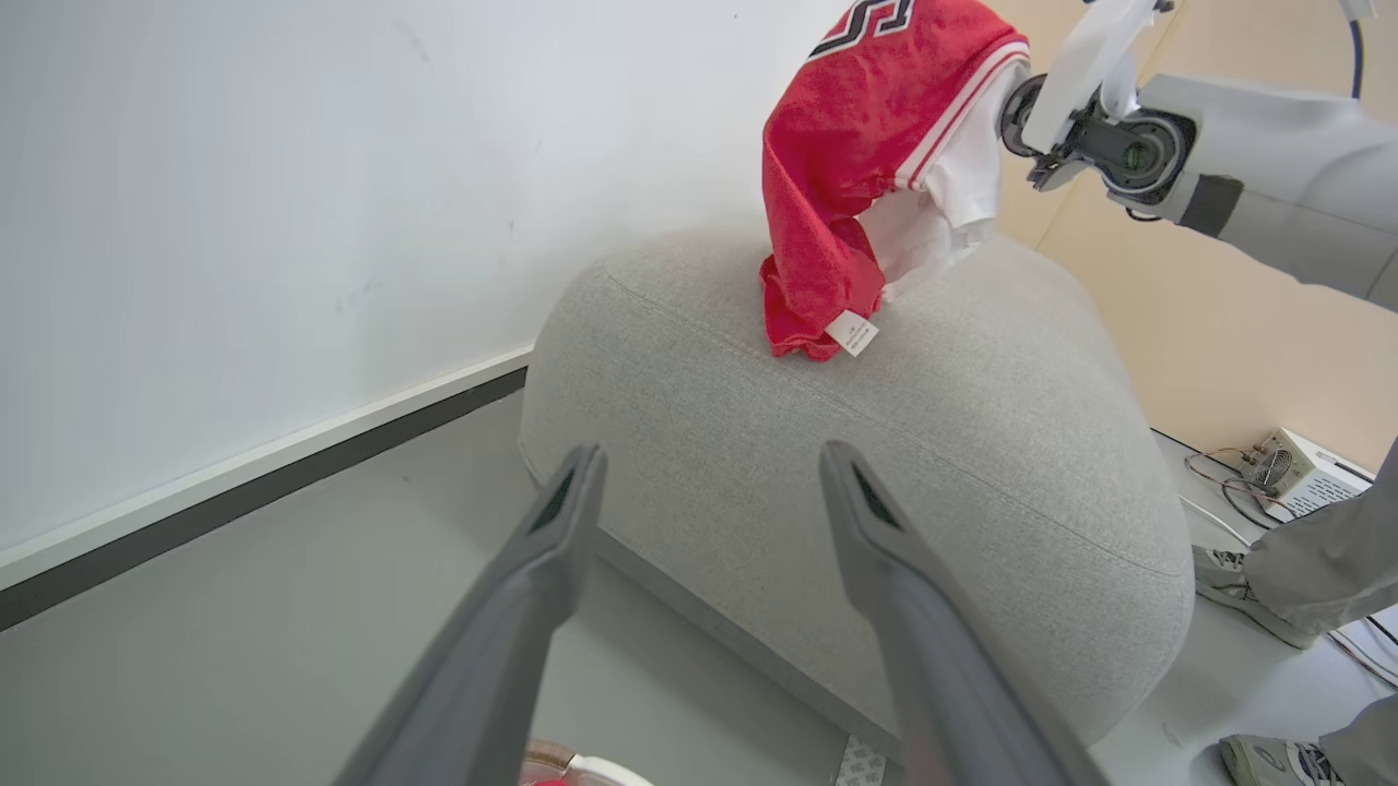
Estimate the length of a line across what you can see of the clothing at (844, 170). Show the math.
True span ≈ 14.6 cm
Endpoints: (763, 151), (994, 205)
Span in the image = √((994 - 763)² + (205 - 151)²) = 237 px
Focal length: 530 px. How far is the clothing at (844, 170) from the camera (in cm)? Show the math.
Depth = focal length × true span / span in the image = 530 × 14.6 / 237 = 32.6 cm
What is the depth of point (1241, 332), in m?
1.22
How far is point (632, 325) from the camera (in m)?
0.42
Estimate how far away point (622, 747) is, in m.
0.45
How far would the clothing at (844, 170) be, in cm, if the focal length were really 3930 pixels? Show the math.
Depth = focal length × true span / span in the image = 3930 × 14.6 / 237 = 242.1 cm
